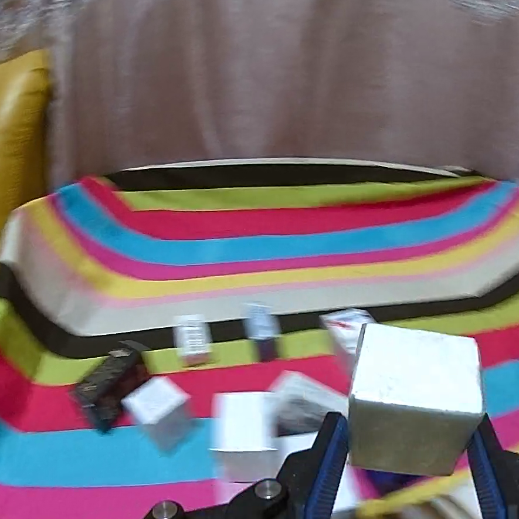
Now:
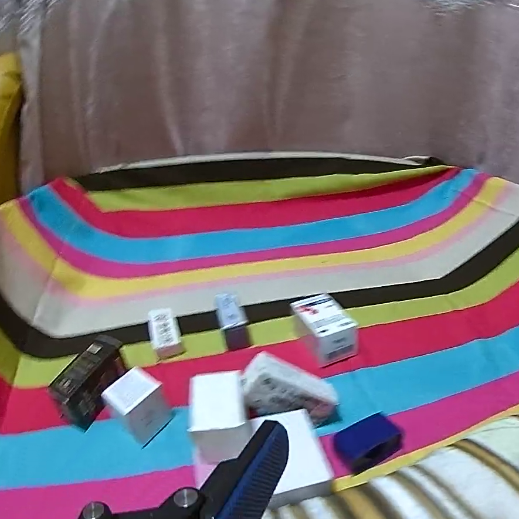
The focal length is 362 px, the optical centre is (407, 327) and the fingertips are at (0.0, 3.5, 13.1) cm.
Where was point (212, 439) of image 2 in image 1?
[236, 460]
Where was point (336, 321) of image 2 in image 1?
[369, 337]
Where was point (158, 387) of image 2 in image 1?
[183, 397]
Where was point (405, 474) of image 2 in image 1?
[434, 504]
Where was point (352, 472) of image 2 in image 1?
[380, 497]
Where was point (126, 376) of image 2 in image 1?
[150, 383]
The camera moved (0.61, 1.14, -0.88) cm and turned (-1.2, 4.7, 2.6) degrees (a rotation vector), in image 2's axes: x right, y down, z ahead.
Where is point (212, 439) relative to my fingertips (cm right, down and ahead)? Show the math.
Same point in image 1: (236, 460)
Lens distortion: too large to triangulate
Estimated depth ≈ 18.1 cm
Right of the camera ≈ -11.3 cm
Down from the camera ≈ 6.5 cm
Offset = (right, down, depth) - fingertips = (-11.3, 6.5, 18.1) - (0.0, 3.5, 13.1) = (-11.3, 3.0, 5.0) cm
Would closing now pinch that exact spot? no
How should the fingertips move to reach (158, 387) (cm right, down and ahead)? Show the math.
Same point in image 1: (183, 397)
Lens distortion: too large to triangulate
Estimated depth ≈ 22.9 cm
Right of the camera ≈ -19.3 cm
Down from the camera ≈ 4.7 cm
Offset = (right, down, depth) - fingertips = (-19.3, 4.7, 22.9) - (0.0, 3.5, 13.1) = (-19.3, 1.2, 9.8) cm
Would closing now pinch that exact spot? no
